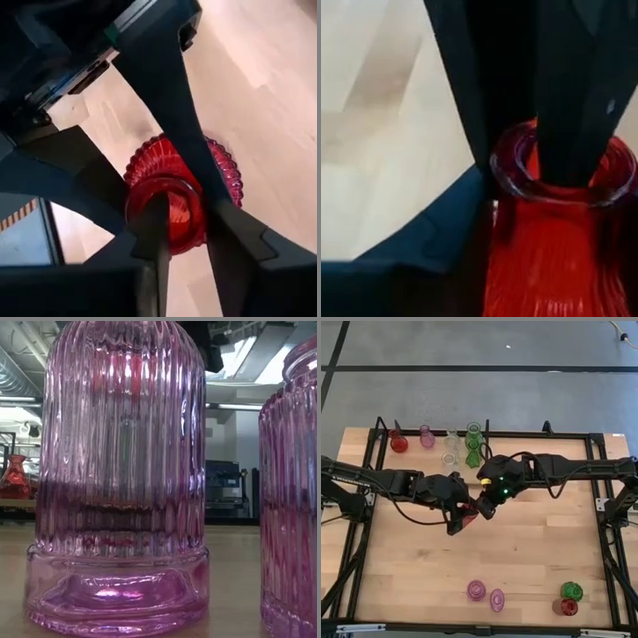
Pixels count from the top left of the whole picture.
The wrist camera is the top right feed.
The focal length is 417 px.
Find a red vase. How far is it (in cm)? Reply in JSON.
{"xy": [544, 243], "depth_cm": 8.1}
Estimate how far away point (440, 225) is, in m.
0.069
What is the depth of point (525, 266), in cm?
8.2
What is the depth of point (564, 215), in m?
0.080
